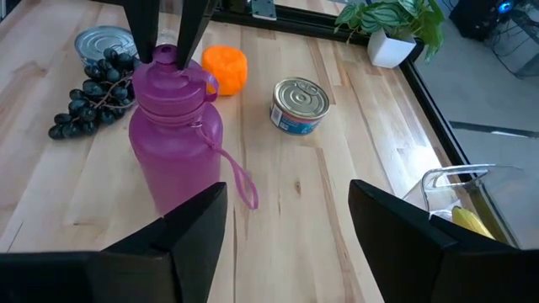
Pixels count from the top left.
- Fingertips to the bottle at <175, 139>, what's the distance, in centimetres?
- The gap is 11.8cm.
